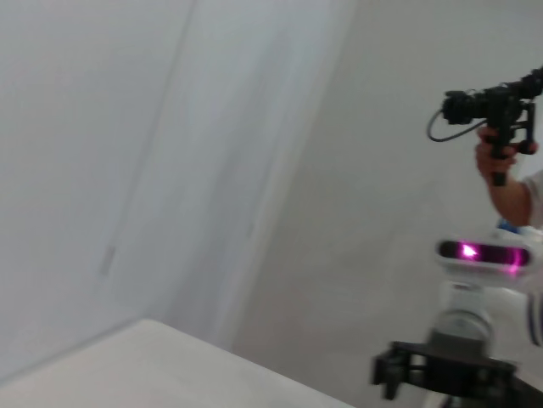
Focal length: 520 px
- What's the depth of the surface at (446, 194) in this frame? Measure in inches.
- It's roughly 63.7 inches from the lens.
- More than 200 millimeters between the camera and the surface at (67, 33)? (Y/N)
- Y
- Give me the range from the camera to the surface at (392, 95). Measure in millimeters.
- Roughly 1643 millimeters from the viewpoint.
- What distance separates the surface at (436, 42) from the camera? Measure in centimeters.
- Depth: 162.1 centimeters.
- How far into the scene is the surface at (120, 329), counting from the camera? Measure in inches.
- It's roughly 31.2 inches from the lens.
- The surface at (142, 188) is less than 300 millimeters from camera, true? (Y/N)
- N
